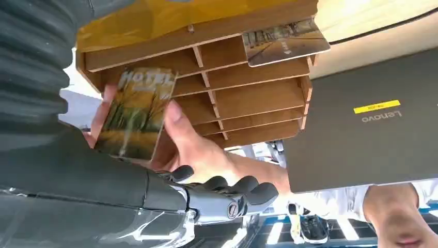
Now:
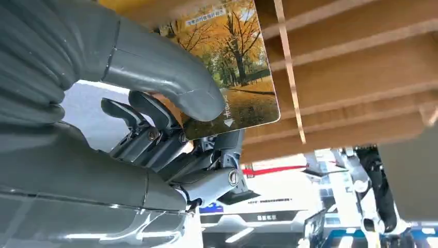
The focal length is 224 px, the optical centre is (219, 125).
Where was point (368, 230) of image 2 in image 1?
[291, 213]
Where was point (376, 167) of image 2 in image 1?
hidden
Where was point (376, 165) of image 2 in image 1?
hidden
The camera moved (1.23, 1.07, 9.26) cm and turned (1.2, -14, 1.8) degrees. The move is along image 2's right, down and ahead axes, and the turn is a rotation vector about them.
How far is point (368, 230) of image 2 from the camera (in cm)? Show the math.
Match in image 1: (291, 213)
Lens distortion: small
With the camera's turn undone = (291, 213) rotated by (-1.2, 14, -1.8) degrees = (362, 226)
Parallax in x = 362 - 368 = -6 px, too small to triangulate
Depth ≈ 160.6 cm
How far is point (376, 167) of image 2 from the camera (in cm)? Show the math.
Match in image 1: hidden, so can't triangulate
Depth ≈ 174.9 cm
